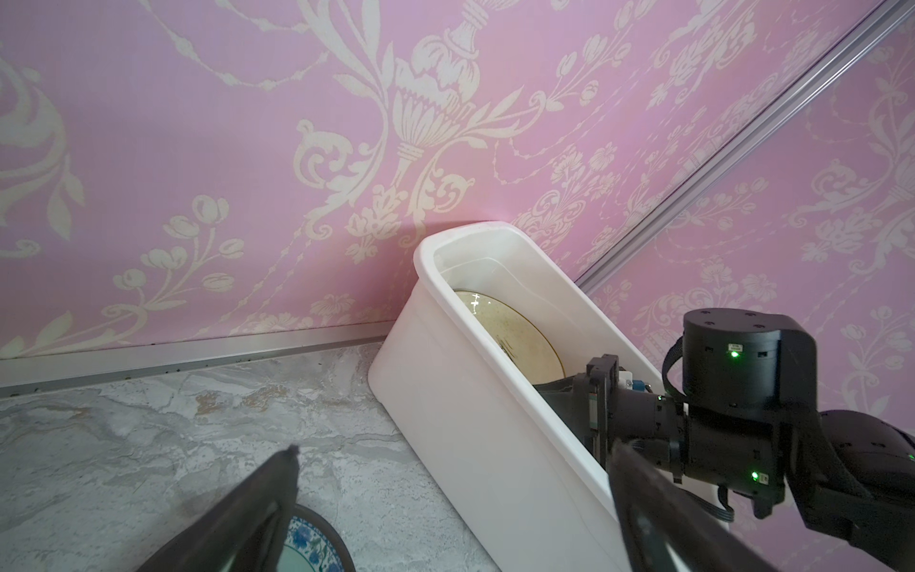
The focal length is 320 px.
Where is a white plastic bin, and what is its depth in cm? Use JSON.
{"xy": [516, 473], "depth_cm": 27.1}
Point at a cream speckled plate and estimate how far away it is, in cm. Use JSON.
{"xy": [516, 334], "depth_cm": 45.2}
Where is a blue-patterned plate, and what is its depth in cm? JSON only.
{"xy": [316, 551], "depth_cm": 24.5}
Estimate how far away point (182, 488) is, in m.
0.233
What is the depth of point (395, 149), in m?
0.270
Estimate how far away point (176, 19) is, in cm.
15.7
